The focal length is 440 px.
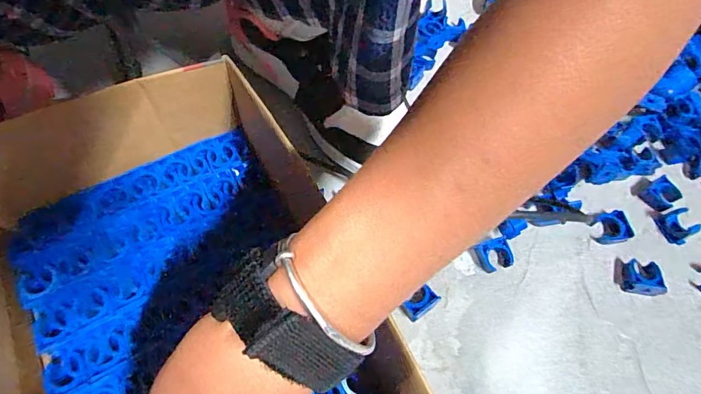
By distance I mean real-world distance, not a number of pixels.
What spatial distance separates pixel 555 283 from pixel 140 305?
335 millimetres

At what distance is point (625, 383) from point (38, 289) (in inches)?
17.60

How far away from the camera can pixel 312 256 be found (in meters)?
0.161

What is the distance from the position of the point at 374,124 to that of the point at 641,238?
0.262m

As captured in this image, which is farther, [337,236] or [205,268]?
[205,268]

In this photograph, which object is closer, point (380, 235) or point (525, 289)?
point (380, 235)

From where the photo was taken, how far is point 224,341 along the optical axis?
6.49 inches

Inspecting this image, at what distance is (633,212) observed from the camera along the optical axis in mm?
421

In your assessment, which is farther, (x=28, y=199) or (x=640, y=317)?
(x=640, y=317)

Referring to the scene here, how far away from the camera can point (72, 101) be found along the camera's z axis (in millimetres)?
298

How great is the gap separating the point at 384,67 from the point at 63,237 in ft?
0.911

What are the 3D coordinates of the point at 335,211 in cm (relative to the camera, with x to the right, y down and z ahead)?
(-0.6, 0.5, 16.2)

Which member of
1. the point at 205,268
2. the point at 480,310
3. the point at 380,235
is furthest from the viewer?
the point at 480,310

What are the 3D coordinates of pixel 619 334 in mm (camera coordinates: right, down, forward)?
(220, 112, 366)

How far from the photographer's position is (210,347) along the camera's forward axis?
16.8cm

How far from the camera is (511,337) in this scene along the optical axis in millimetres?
363

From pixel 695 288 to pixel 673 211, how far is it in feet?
0.226

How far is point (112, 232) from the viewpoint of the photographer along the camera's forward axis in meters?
0.343

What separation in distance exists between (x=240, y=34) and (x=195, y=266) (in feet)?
0.673

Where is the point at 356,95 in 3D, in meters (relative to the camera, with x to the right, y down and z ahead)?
(0.003, -0.065, 0.273)

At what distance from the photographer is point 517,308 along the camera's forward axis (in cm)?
37.4

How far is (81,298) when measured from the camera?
12.52 inches

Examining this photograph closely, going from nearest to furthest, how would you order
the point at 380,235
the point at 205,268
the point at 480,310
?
the point at 380,235 → the point at 205,268 → the point at 480,310
